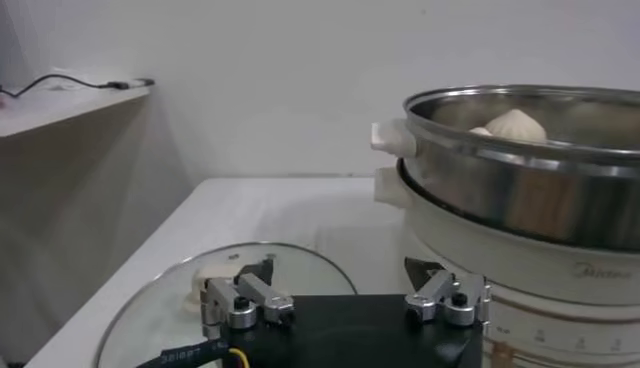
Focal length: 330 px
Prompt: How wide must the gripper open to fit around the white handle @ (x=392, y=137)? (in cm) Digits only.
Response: 4.4

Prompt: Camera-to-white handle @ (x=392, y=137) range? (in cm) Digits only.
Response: 33.5

